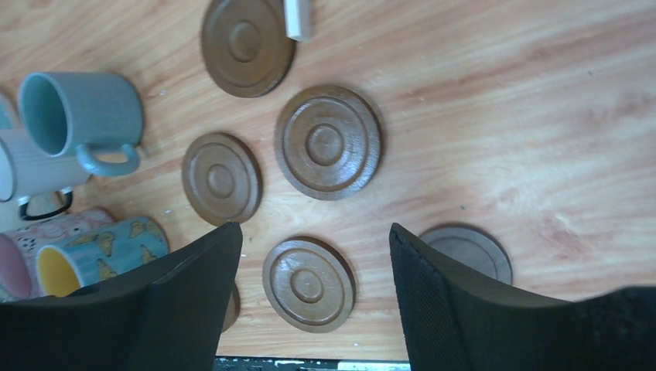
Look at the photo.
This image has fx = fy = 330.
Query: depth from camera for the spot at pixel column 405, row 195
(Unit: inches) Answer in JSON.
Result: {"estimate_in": 12.1}
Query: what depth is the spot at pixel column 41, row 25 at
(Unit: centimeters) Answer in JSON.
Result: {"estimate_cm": 45.8}
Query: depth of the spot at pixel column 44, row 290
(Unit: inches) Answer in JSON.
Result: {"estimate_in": 15.1}
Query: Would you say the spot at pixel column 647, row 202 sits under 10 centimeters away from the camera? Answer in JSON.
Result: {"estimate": false}
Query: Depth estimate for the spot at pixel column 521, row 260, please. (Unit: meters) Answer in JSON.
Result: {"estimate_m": 0.279}
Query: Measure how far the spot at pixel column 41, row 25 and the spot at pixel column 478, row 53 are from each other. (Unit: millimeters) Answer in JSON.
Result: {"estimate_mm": 565}
